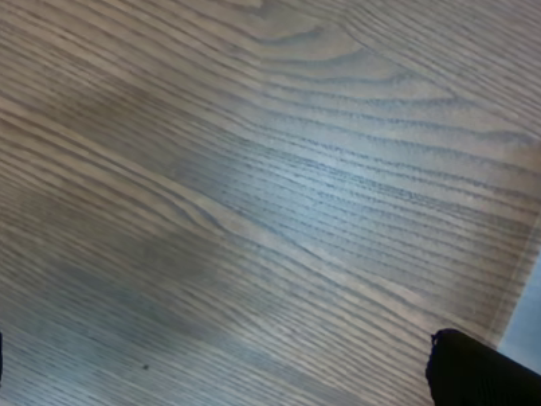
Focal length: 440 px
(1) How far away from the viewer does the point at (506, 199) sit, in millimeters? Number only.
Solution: 286
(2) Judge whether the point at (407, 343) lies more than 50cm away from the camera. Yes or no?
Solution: no
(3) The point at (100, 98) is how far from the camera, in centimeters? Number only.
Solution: 24.2
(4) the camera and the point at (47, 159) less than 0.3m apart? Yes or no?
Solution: yes
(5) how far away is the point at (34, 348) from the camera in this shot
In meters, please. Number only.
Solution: 0.243
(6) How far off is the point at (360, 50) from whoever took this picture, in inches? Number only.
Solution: 10.5
